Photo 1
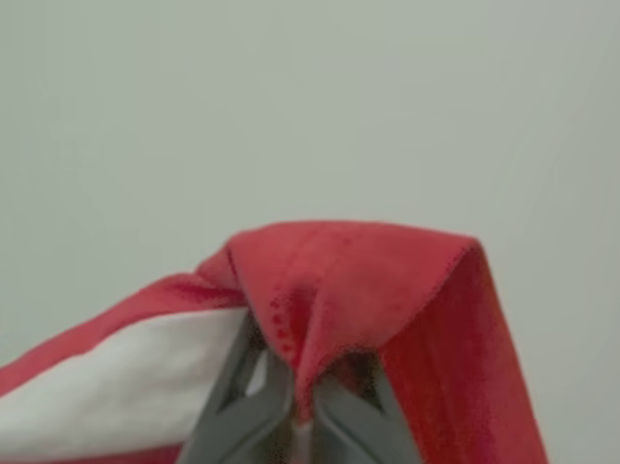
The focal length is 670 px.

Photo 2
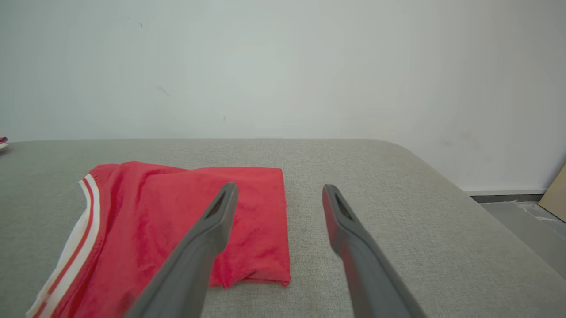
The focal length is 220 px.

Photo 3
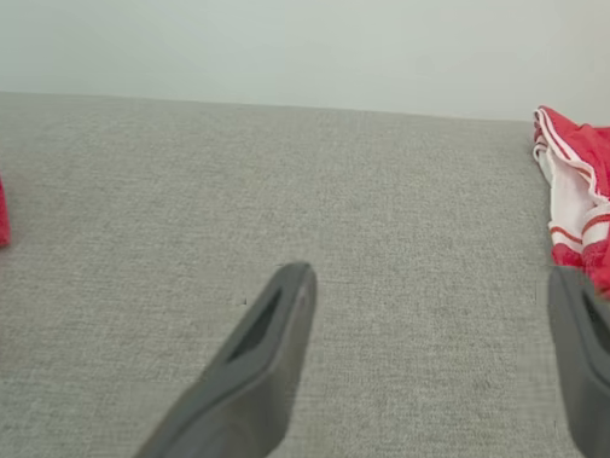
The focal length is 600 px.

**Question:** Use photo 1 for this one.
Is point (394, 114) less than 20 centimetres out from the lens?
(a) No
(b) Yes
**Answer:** a

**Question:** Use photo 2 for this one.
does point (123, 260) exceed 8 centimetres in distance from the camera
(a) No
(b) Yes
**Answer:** b

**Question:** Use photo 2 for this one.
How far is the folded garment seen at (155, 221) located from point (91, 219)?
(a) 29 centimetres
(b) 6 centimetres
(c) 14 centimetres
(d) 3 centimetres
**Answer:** b

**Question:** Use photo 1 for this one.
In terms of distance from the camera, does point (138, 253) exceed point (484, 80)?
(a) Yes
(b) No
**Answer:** a

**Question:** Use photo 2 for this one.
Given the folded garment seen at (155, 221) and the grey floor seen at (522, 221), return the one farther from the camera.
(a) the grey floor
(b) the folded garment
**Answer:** a

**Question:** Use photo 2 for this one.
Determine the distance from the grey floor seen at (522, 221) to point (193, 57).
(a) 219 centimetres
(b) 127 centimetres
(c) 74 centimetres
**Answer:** b

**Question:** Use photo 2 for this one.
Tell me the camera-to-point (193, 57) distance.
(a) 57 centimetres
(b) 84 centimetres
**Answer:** a

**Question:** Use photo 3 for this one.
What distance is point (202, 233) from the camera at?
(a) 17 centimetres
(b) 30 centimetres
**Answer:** b

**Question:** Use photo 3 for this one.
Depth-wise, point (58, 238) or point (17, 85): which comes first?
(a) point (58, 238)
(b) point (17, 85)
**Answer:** a

